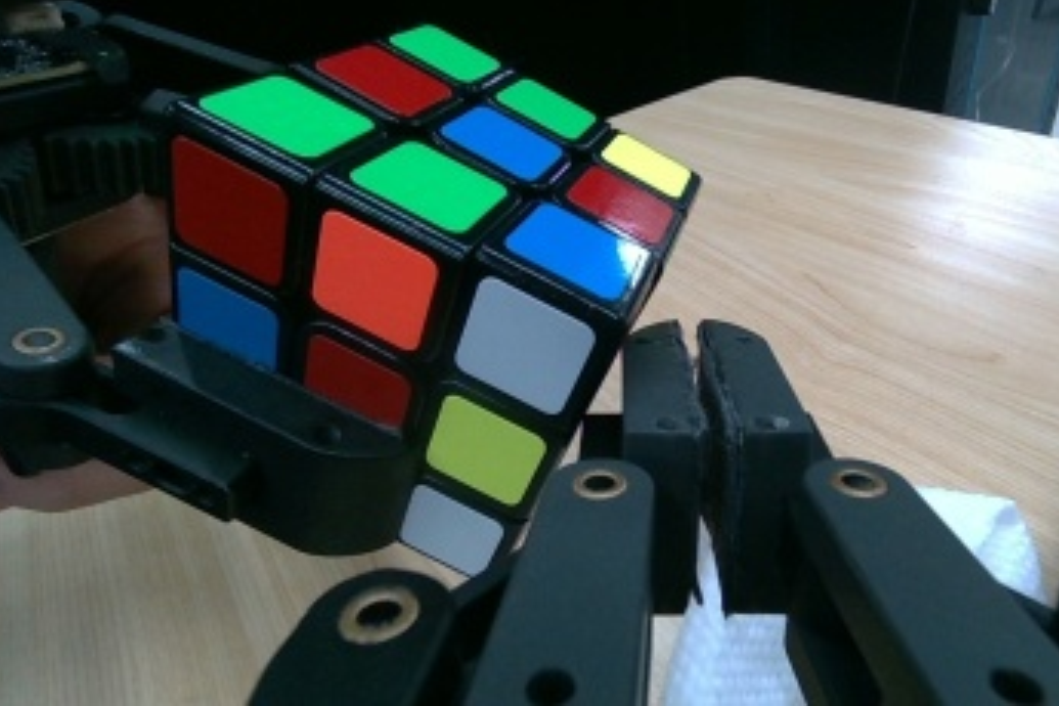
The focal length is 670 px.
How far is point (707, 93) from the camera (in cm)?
58.9
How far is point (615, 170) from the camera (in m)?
0.11
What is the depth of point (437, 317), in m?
0.09
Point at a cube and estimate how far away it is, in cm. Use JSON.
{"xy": [425, 222], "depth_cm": 8.4}
